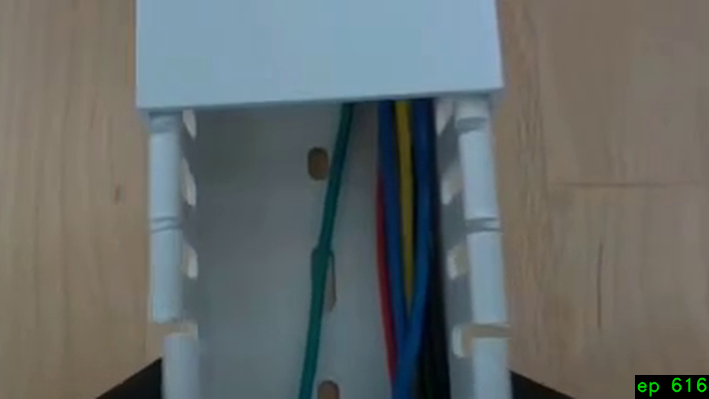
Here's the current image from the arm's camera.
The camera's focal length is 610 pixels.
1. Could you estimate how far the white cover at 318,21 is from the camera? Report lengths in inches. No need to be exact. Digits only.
3
